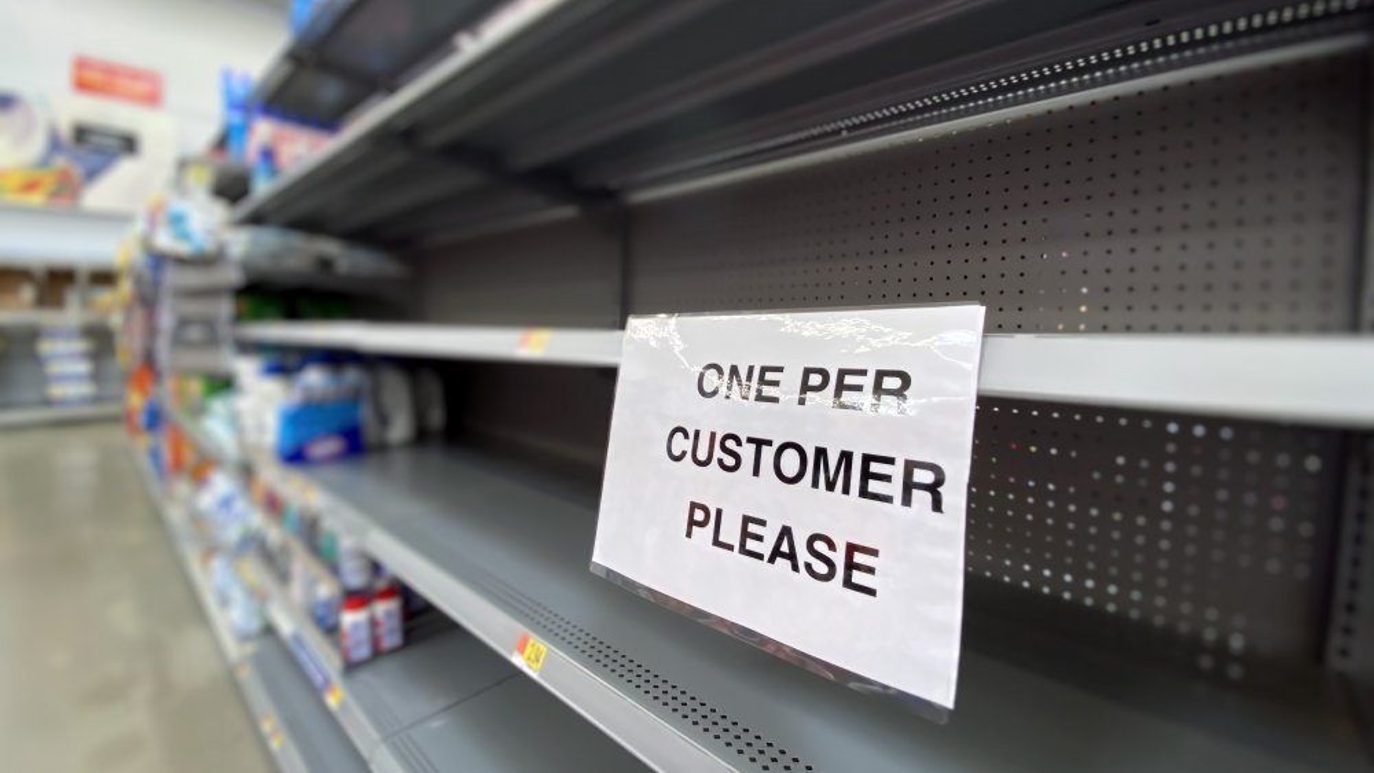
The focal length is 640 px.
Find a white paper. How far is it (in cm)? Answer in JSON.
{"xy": [804, 505], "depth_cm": 46.6}
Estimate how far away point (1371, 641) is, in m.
0.547
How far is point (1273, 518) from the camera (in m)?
0.571
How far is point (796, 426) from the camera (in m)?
0.474
